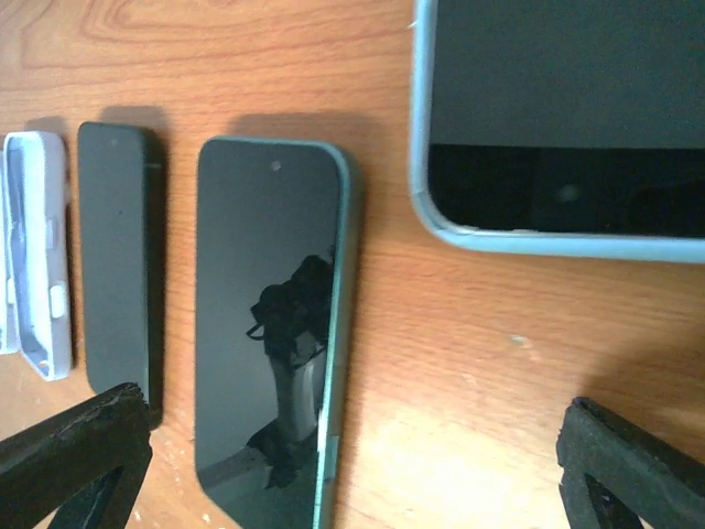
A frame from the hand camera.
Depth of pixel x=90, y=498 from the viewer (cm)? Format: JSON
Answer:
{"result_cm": 8.0}
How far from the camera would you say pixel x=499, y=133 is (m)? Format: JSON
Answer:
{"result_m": 0.084}
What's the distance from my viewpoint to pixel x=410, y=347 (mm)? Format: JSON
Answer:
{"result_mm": 120}
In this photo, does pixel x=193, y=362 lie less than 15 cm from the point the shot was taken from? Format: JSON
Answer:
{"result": false}
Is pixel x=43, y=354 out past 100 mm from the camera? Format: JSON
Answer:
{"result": true}
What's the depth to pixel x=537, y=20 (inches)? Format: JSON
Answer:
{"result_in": 3.1}
